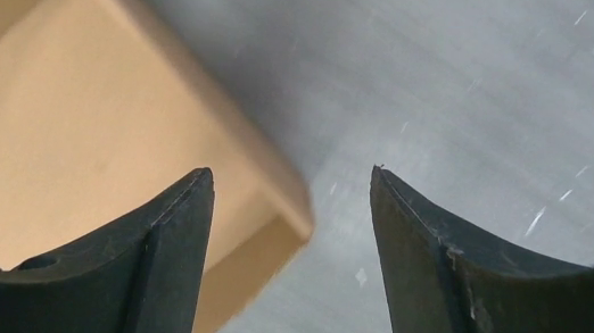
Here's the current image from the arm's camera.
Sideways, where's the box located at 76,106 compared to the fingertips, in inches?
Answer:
4.8 to the left
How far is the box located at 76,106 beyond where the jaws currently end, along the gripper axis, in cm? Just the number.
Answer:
8.7
